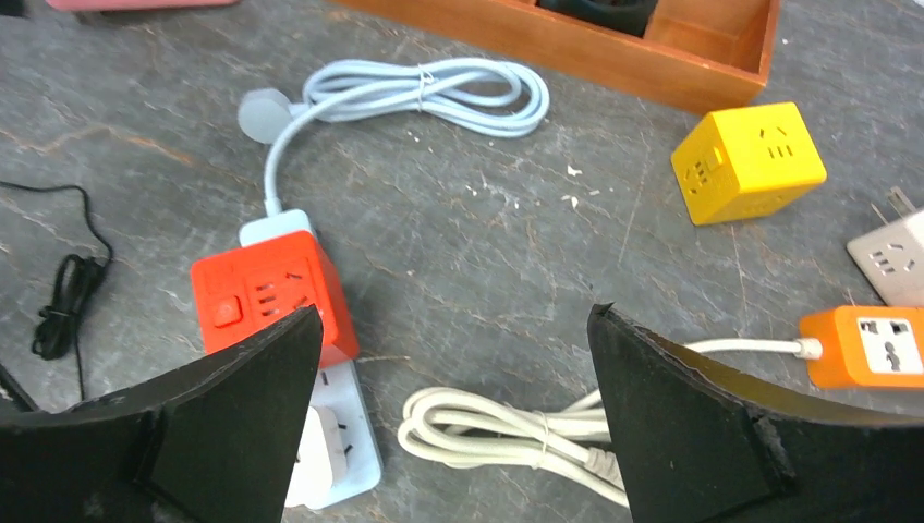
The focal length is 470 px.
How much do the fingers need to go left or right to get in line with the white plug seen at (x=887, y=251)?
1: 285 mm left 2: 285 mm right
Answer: 2
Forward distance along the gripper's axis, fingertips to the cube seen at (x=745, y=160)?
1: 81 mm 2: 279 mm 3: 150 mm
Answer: 3
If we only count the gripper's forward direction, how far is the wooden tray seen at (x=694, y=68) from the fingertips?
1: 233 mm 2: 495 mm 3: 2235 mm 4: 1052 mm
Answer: 1
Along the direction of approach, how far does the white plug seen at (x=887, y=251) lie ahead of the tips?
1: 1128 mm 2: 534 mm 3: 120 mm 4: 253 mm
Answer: 3
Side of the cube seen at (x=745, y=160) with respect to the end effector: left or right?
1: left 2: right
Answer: 2
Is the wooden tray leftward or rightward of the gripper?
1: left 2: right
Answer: 2
